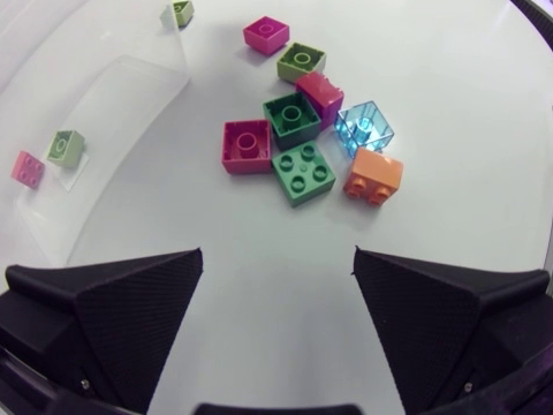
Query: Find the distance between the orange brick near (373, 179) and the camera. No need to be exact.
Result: 15 cm
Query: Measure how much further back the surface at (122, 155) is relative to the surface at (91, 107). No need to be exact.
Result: 6 cm
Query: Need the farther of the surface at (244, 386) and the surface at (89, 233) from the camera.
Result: the surface at (89, 233)
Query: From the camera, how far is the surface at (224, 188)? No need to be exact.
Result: 18 cm
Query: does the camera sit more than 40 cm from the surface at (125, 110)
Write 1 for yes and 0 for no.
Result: 0
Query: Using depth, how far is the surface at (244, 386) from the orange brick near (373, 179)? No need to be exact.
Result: 16 cm
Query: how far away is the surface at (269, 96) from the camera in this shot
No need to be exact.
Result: 20 cm
